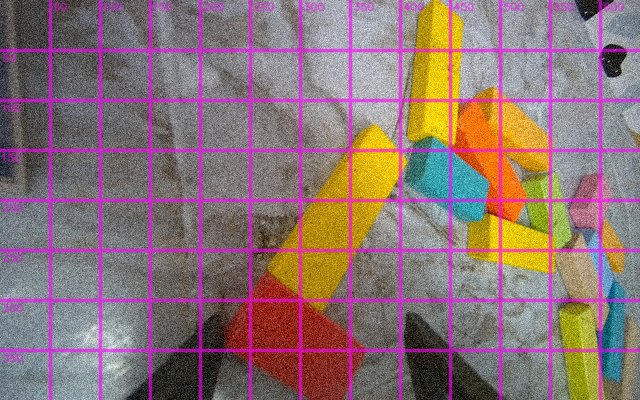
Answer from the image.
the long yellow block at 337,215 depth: 0.109 m.
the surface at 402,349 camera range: 0.136 m.
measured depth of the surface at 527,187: 0.199 m.
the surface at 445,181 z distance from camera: 0.142 m.
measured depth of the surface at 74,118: 0.083 m.
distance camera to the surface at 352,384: 0.121 m.
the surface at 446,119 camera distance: 0.147 m.
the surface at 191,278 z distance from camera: 0.095 m.
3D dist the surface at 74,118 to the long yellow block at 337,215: 0.110 m.
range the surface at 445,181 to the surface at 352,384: 0.123 m.
